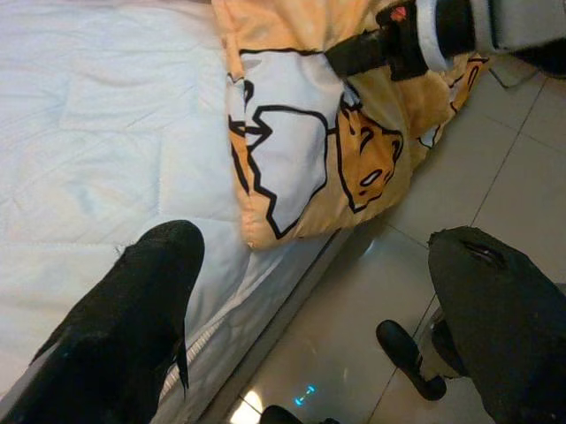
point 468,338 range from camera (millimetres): 80
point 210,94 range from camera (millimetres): 340
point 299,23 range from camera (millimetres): 327
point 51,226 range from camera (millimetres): 274
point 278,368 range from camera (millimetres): 798
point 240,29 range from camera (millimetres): 349
